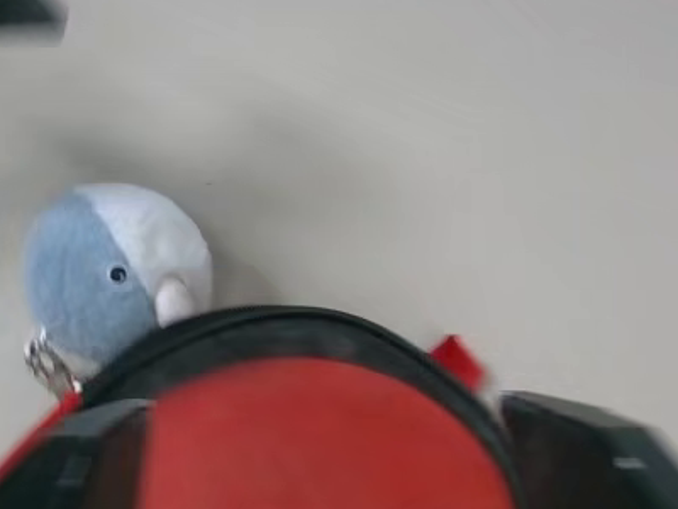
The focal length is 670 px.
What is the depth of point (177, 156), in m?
0.360
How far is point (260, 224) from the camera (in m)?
0.317
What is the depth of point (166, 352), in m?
0.239
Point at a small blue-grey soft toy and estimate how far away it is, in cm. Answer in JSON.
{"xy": [116, 260], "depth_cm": 23.4}
